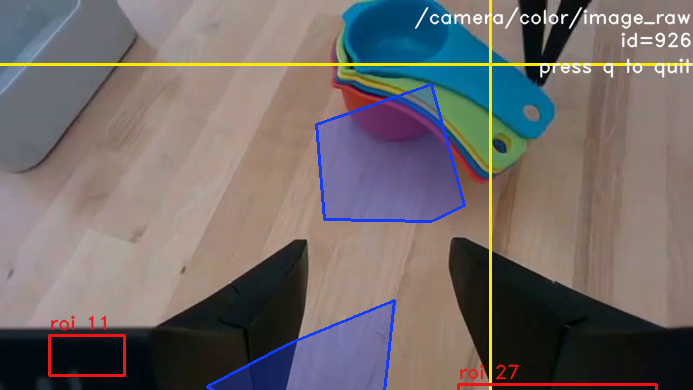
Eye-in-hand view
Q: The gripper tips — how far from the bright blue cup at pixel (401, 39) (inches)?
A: 7.0
